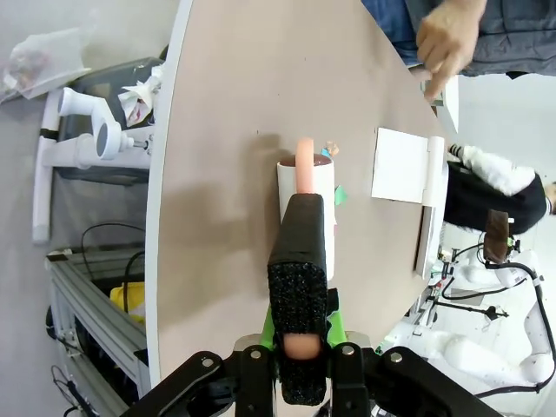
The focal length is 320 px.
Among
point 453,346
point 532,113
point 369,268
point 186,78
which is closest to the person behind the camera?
point 186,78

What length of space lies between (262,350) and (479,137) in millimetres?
4023

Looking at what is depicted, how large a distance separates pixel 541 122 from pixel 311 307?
4.094 m

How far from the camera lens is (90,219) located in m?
0.882

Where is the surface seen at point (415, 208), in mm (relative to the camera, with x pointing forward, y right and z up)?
(709, 331, 12)

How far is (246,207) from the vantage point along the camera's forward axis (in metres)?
0.232

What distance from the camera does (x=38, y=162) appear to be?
0.695 m

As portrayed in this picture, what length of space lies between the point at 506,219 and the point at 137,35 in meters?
1.307

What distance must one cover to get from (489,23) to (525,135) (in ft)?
11.046

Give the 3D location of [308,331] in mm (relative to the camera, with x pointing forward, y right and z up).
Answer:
(101, 10, -40)

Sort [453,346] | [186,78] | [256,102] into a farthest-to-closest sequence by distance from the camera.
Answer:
1. [453,346]
2. [256,102]
3. [186,78]

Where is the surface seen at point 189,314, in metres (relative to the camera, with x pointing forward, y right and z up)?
(0.199, -0.059, -0.068)

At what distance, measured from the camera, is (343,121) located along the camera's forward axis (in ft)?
1.122

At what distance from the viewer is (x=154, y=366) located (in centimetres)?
18.1

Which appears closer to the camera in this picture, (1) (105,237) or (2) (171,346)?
(2) (171,346)

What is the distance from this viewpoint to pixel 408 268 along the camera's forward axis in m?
0.753

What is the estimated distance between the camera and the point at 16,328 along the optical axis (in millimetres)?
674

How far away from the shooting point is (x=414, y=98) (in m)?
0.611

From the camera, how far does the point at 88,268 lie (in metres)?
0.797

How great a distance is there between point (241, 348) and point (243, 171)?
14.2cm

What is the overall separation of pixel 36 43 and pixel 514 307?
13.941ft

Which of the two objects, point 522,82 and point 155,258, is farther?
point 522,82

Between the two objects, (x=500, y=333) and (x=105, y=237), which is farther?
(x=500, y=333)
